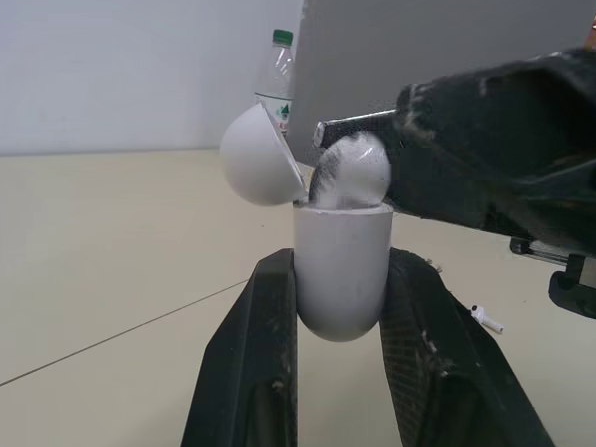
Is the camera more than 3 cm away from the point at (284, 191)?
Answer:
Yes
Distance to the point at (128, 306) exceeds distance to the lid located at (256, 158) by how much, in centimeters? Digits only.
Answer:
18.9
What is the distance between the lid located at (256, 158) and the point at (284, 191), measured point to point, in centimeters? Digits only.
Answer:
0.9
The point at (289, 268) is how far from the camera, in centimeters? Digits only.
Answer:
8.2
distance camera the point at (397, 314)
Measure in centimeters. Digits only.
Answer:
7.4
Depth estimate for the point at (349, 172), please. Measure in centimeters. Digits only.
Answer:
7.4
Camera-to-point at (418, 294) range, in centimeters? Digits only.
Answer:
7.0
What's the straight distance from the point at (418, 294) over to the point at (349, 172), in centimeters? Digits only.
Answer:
2.6
